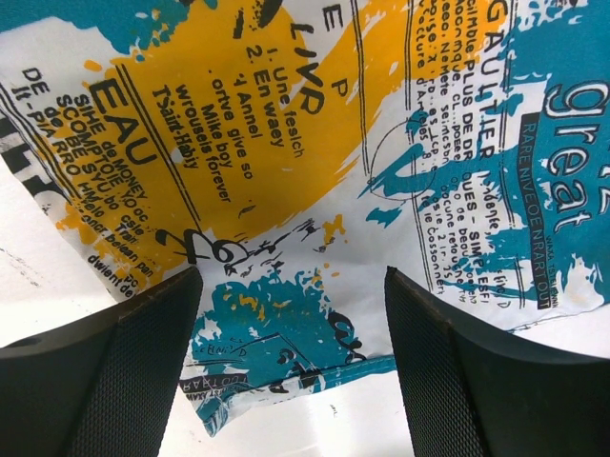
[request] From the camera, how far is the shorts at (x=314, y=143)?
[reply] Approx. 12.8 cm
[request] The point at (x=228, y=187) and the point at (x=449, y=258): which is further from the camera?
[reply] The point at (x=449, y=258)
[request] depth of the point at (x=34, y=70)
[reply] Approx. 9.8 cm
[request] the depth at the point at (x=447, y=419)?
[reply] Approx. 8.3 cm
[request] In this picture, how far from the camera is the point at (x=90, y=289)?
[reply] Approx. 14.1 cm
[request] Measured from the camera, is the point at (x=409, y=295) farther than the point at (x=384, y=179)?
[reply] No
